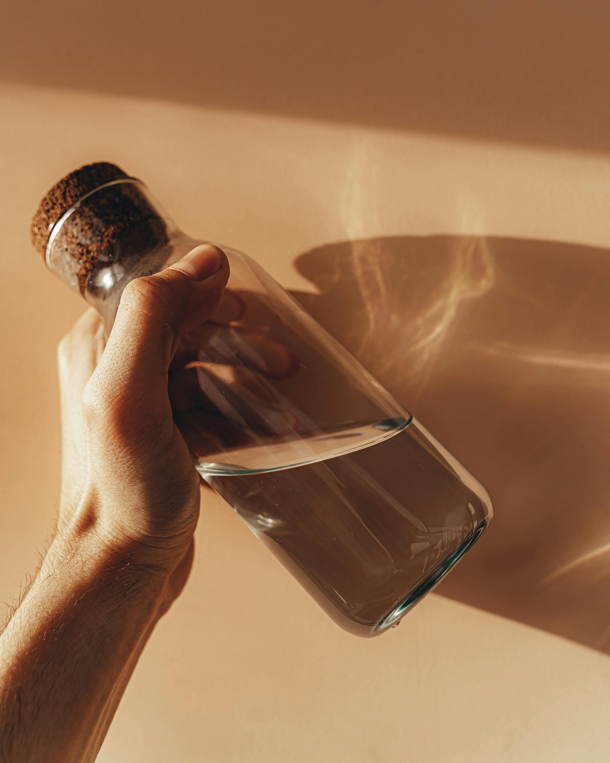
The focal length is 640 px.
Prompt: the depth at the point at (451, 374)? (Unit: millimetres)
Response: ~292 mm

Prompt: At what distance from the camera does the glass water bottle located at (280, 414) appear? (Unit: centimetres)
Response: ~22.6 cm

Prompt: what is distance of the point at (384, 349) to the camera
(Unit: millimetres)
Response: ~295 mm

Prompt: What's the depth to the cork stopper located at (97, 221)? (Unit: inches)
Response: ~9.3 in

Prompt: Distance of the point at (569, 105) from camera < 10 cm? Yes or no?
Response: No

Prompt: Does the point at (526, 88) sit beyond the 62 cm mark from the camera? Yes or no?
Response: No

